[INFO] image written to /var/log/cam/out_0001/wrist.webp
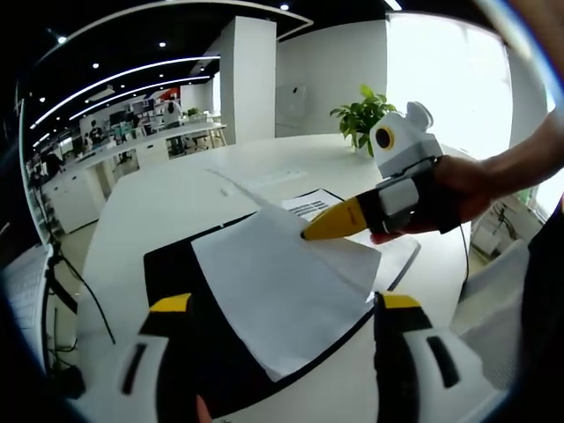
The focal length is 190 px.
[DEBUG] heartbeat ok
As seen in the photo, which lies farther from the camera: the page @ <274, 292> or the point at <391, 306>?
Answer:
My answer is the page @ <274, 292>.
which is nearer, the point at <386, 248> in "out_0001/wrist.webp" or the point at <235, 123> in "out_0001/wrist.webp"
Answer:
The point at <386, 248> in "out_0001/wrist.webp", I think.
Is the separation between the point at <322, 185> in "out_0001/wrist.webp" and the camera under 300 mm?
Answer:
No
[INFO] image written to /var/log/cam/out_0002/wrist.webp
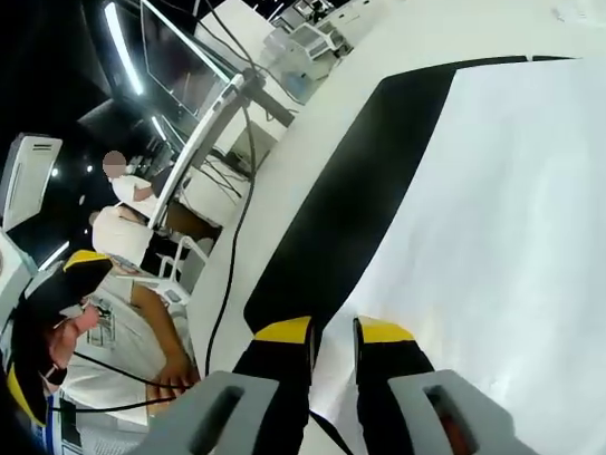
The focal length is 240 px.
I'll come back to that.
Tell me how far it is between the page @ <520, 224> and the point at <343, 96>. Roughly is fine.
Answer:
I'd say 284 mm.
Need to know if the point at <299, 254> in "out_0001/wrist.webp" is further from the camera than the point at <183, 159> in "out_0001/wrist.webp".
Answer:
No
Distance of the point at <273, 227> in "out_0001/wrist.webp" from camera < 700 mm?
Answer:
Yes
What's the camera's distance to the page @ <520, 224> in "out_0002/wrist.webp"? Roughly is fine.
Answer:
Approximately 68 mm.
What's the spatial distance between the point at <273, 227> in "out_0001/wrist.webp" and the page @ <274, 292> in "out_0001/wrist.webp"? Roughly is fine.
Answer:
~143 mm
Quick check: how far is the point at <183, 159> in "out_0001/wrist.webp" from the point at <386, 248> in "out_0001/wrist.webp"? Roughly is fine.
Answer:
Just about 917 mm.
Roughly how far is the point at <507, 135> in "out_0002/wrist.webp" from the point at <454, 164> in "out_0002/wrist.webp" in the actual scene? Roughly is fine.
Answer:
Around 39 mm.
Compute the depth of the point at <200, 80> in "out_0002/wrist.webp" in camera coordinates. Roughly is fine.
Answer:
The depth is 295 mm.
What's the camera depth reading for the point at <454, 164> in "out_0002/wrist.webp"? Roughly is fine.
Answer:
Looks like 111 mm.
